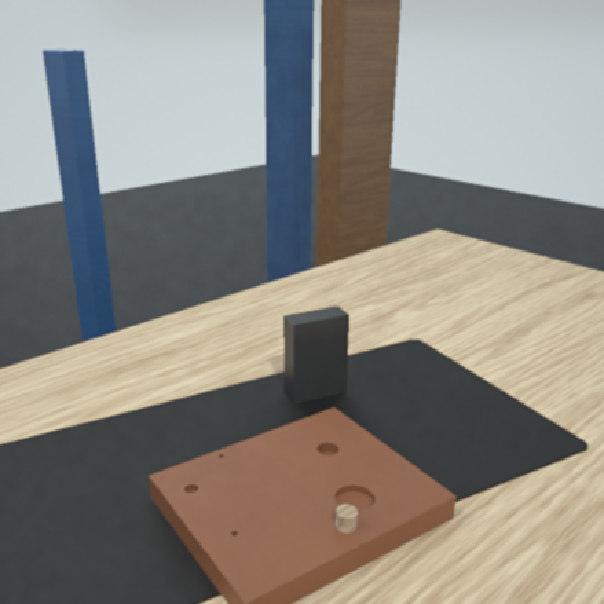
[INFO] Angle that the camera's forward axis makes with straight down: 67°
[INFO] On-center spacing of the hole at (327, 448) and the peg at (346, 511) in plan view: 3 inches
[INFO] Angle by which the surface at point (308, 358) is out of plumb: 0°
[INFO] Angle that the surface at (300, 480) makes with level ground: 0°
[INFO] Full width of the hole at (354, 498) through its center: 1 inch
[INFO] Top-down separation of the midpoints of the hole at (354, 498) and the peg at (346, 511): 1 inch
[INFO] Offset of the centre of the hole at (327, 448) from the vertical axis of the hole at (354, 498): 2 inches
